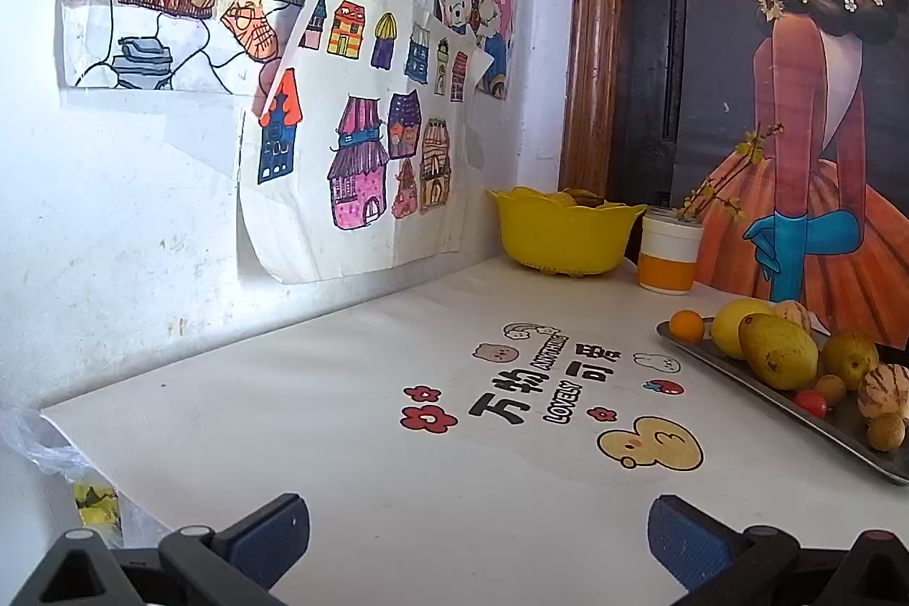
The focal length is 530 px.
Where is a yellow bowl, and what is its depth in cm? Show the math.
Pixel: (552, 233)
Edge pixels: (500, 224), (626, 243)
Size in the image = √((626 - 500)² + (243 - 224)²) = 127 px
Physical size ≈ 16.6 cm
Distance from the camera = focal length · physical size / size in the image = 530 · 16.6 / 127 = 69.3 cm
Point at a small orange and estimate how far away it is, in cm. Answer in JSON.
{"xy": [687, 327], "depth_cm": 44.6}
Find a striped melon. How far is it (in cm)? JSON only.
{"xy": [890, 388], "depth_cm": 29.1}
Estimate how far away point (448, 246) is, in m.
0.62
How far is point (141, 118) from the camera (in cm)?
21.6
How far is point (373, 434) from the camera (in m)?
0.26
